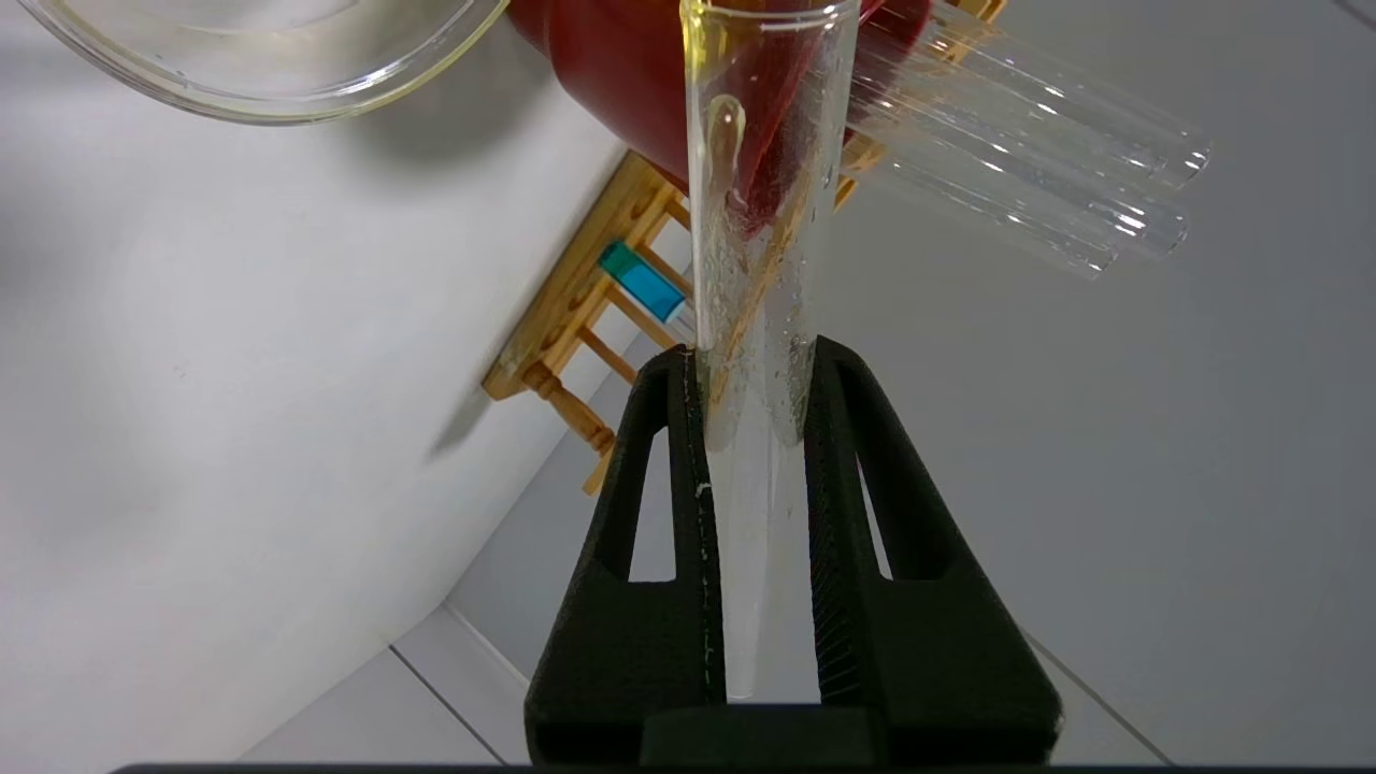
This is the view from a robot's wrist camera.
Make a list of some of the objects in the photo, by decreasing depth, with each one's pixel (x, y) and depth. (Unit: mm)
wooden rack: [636, 203], 333 mm
red cup: [621, 60], 163 mm

